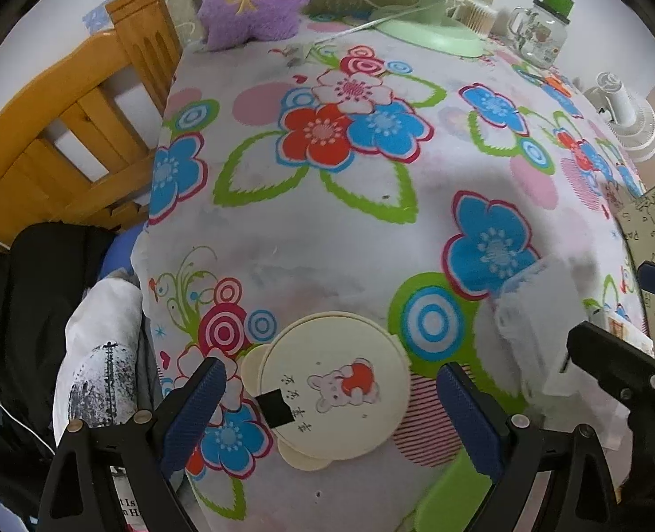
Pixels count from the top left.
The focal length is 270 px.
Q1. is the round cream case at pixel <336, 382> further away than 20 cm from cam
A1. no

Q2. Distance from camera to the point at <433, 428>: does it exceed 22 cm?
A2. no

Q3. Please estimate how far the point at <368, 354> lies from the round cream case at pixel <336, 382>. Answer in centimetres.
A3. about 2.1 cm

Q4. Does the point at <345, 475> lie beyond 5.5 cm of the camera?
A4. yes

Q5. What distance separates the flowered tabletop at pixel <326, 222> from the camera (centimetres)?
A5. about 15.7 cm

